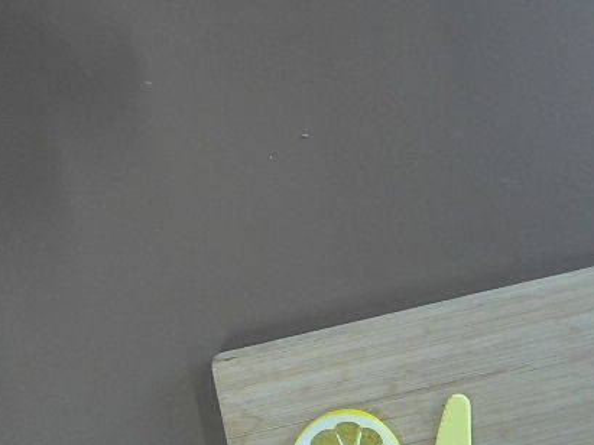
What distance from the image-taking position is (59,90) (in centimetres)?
36.1

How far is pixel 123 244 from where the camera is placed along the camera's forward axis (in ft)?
1.183

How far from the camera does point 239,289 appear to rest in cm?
36.2

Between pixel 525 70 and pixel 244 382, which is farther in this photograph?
pixel 525 70

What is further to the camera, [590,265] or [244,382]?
[590,265]

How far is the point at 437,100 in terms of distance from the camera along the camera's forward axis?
1.202 ft

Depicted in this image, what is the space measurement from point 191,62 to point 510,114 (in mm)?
178

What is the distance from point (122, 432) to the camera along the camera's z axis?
0.359 metres

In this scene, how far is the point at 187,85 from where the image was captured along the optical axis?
0.363 meters

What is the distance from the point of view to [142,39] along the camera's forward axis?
36.2 centimetres

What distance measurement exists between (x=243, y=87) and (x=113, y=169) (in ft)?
0.273

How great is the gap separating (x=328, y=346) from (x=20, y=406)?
16.4 centimetres

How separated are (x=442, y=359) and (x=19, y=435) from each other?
8.77 inches

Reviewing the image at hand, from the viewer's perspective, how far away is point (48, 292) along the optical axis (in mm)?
359

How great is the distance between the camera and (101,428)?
14.11 inches

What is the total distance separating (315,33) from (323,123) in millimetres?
50

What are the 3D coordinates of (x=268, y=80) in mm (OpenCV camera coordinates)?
(-16, -78, 364)

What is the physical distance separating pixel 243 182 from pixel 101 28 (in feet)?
0.379

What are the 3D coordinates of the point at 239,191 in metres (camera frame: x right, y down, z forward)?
(-0.031, -0.017, 0.363)

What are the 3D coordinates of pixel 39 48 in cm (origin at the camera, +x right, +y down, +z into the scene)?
(-14.1, -9.5, 36.1)
